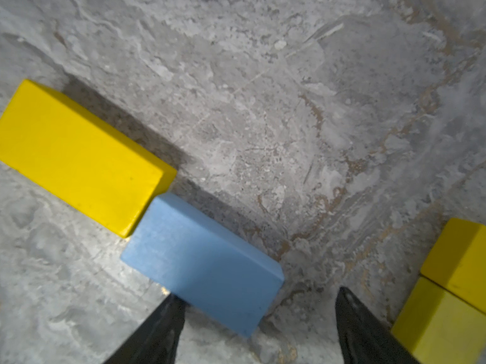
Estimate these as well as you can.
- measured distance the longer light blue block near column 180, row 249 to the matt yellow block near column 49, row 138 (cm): 6
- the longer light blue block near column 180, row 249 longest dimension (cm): 6
